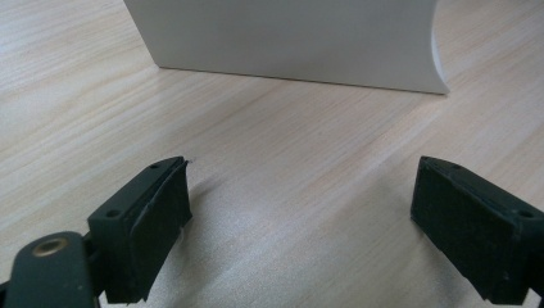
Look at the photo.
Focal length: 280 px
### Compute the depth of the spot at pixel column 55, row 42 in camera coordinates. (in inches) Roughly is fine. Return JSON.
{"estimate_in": 6}

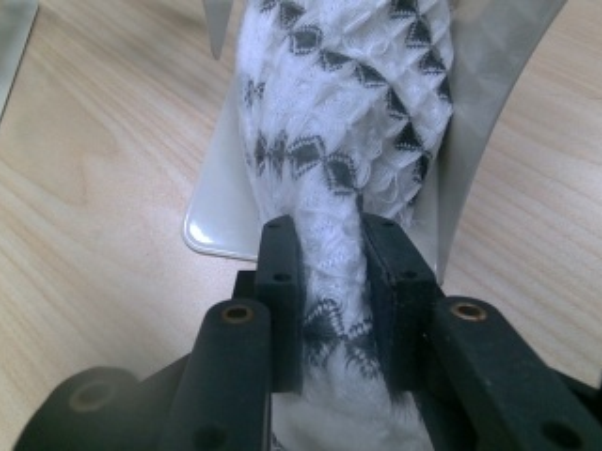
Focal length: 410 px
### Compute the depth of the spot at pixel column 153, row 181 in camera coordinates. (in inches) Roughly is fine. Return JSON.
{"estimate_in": 6}

